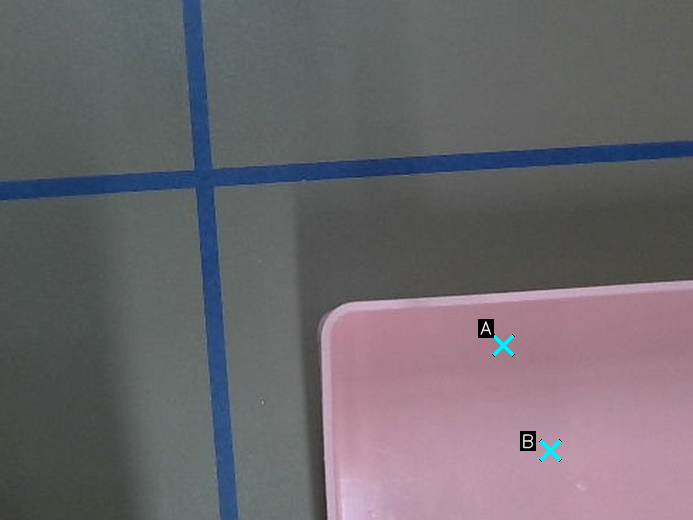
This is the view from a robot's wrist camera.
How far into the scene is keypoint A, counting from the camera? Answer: 0.383m
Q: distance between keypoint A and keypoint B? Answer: 0.068m
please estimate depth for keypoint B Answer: 0.386m
